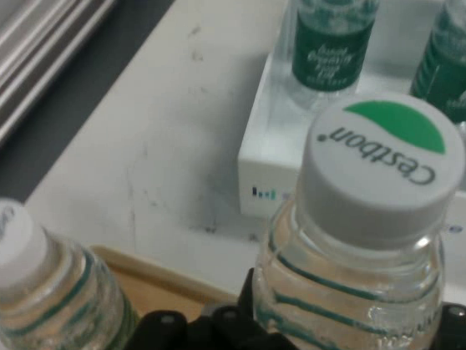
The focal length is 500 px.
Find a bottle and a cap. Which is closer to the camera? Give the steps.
Bottle: at (54, 305), depth ≈ 21.8 cm
Cap: at (10, 242), depth ≈ 19.4 cm
Depths: 19.4 < 21.8
Closer to the camera: cap
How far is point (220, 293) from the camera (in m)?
0.373
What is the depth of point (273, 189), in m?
0.371
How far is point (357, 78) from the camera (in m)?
0.447
